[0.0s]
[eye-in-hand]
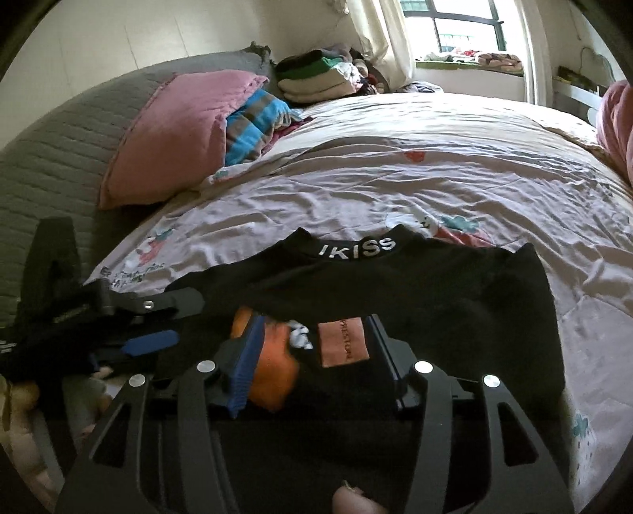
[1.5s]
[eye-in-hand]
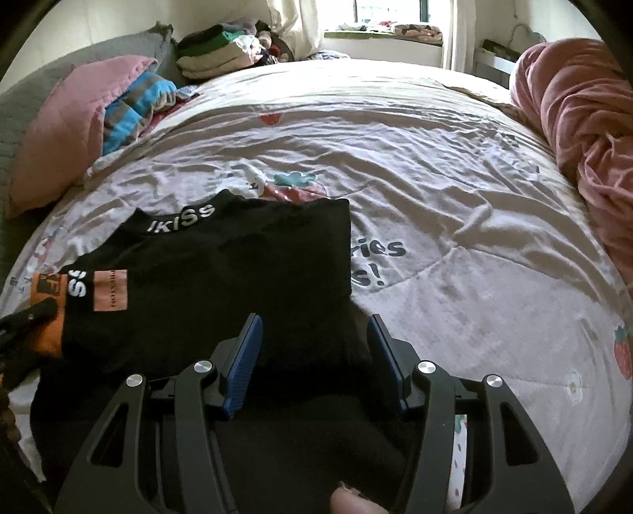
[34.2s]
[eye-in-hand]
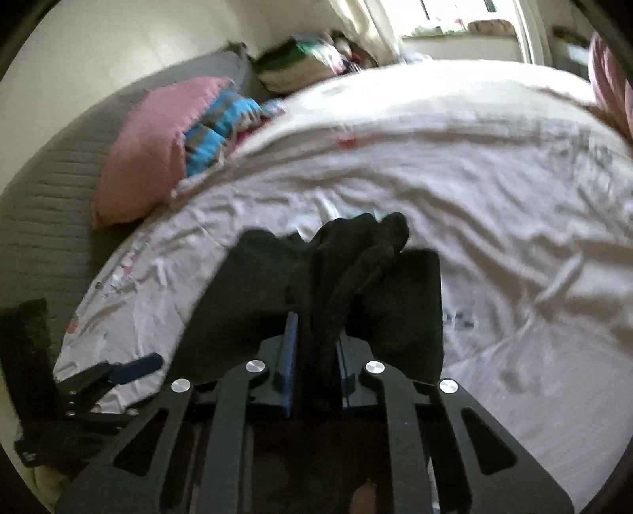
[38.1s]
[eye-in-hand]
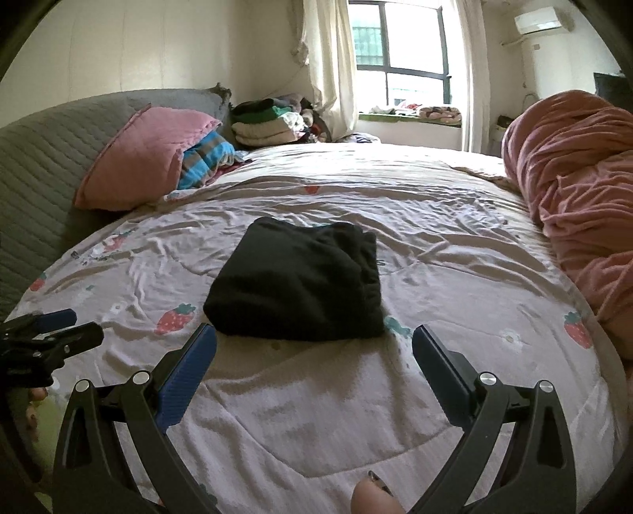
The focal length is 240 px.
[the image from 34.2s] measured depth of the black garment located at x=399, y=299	16.5 cm
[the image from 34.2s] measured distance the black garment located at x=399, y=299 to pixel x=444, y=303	4.6 cm
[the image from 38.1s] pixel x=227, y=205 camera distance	62.8 cm
